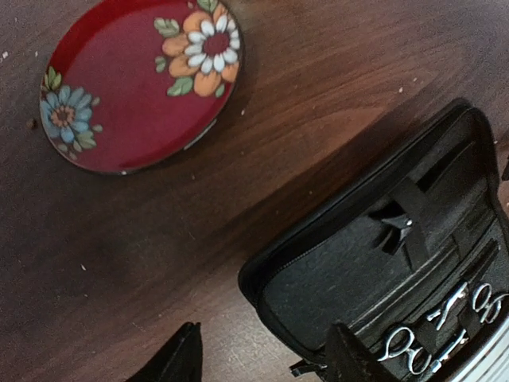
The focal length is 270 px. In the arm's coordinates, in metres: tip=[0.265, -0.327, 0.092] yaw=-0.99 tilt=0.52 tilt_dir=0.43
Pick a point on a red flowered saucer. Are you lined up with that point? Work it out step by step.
Red flowered saucer: pixel (140, 77)
Where the gripper would land: (257, 303)
Offset right in the picture ≈ -0.084 m
Offset up in the picture ≈ 0.145 m
Picture right, in the arm's axes = (cos(yaw), sin(yaw)) = (cos(-0.99), sin(-0.99)) = (0.549, -0.836)
Picture up, in the arm's axes = (-sin(yaw), cos(yaw)) = (0.836, 0.549)
Move = offset right * picture right + offset up * picture up = -0.084 * (0.549, -0.836) + 0.145 * (0.836, 0.549) = (0.075, 0.150) m
New position = tip + move = (0.265, -0.327) + (0.075, 0.150) = (0.340, -0.177) m
Distance to move = sqrt(0.075^2 + 0.150^2) = 0.168 m
Lined up (within 0.02 m)? 0.168 >= 0.02, so no
